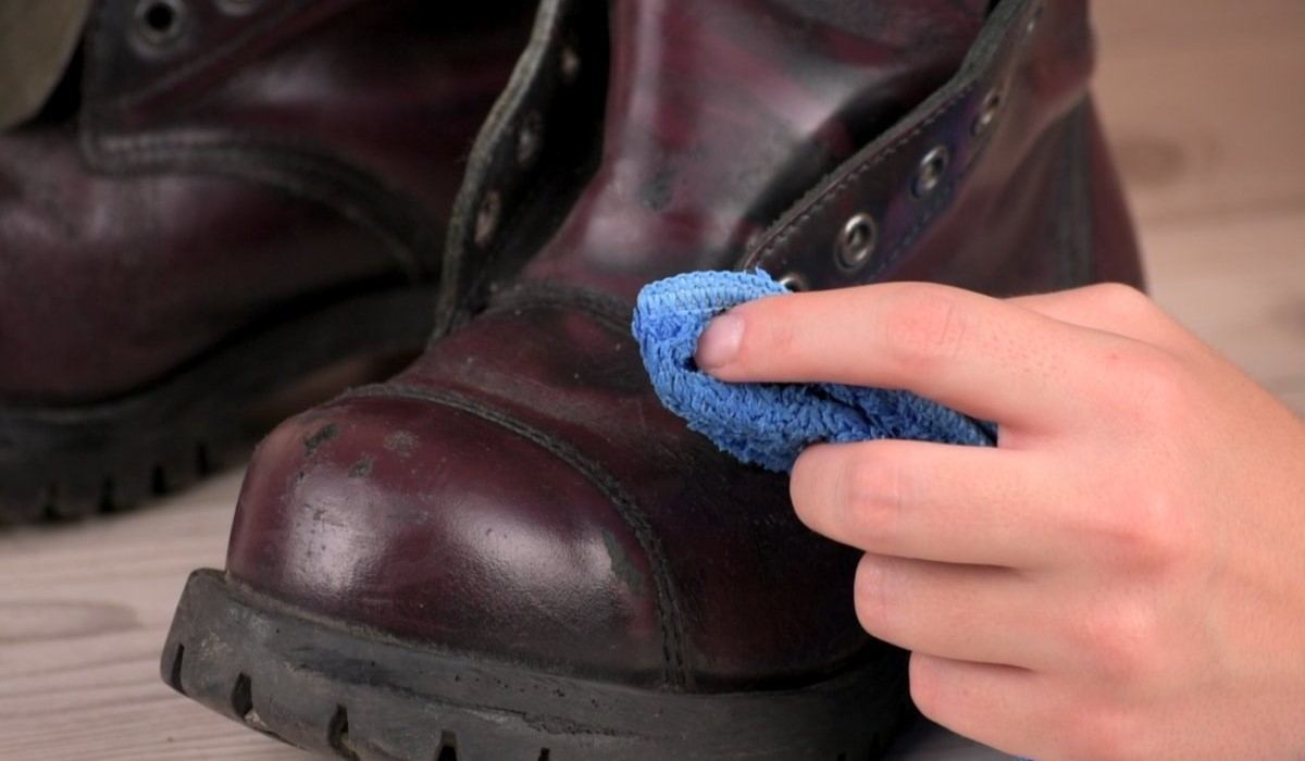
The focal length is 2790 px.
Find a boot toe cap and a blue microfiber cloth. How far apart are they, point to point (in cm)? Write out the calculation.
Boot toe cap: at (446, 539), depth ≈ 59.5 cm
Blue microfiber cloth: at (769, 403), depth ≈ 58.2 cm
Offset across the image ≈ 7.4 cm
Depth offset = 59.5 − 58.2 = 1.3 cm
Distance = √(offset across the image² + depth offset²) = √(7.4² + 1.3²) = 7.5 cm
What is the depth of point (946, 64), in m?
0.681
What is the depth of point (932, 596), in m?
0.574
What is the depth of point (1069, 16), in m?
0.726
